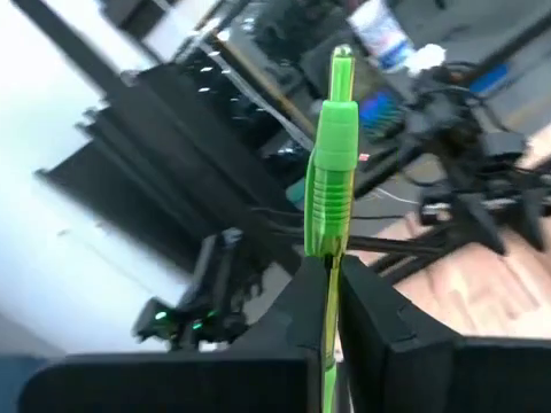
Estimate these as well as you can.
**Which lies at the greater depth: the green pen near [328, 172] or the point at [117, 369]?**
The green pen near [328, 172].

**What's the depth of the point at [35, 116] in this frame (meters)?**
2.905 m.

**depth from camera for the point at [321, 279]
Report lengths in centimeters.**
8.6 cm.

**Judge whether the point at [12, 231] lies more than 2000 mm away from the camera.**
Yes.

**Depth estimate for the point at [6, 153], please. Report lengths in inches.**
113.4 in.

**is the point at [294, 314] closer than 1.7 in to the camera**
No.

